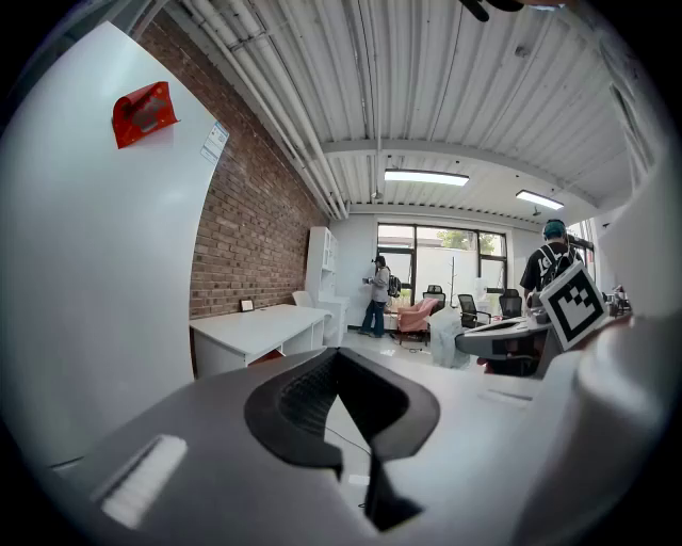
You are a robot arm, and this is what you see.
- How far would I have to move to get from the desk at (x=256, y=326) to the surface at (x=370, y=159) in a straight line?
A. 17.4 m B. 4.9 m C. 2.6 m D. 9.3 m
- C.
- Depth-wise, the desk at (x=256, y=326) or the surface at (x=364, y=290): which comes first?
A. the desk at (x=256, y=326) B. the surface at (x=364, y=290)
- A.
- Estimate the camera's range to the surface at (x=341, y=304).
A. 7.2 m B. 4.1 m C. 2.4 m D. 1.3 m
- C.
